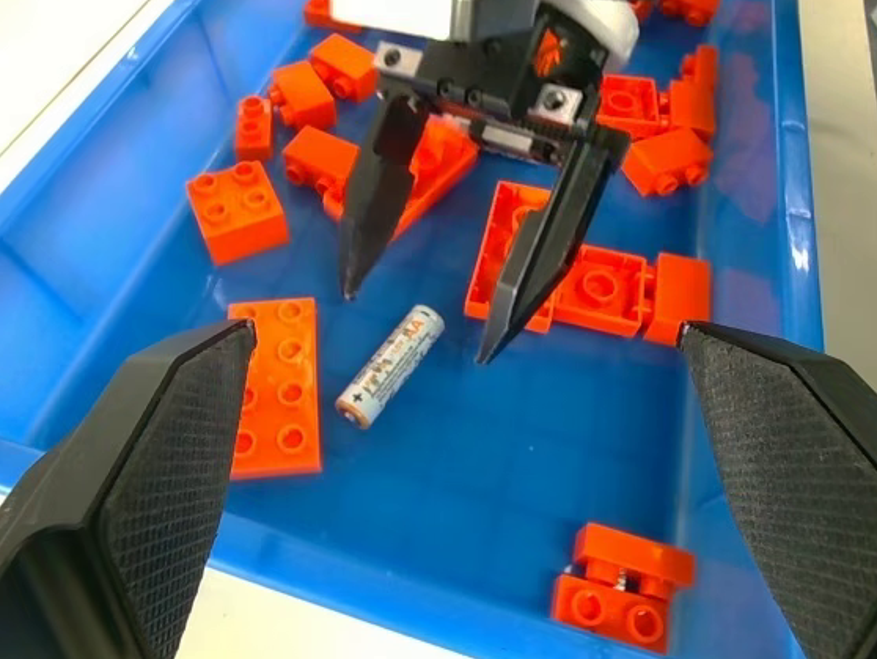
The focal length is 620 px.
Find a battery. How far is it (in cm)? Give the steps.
Location: (392, 367)
Endpoints: (348, 419), (434, 311)
Size in the image = √((434 - 348)² + (419 - 311)²) = 138 px
Actual size ≈ 4.5 cm
Distance = focal length × actual size / size in the image = 620 × 4.5 / 138 = 20.2 cm
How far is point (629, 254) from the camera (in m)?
0.215
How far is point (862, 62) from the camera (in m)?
0.312
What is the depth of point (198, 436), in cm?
7.6
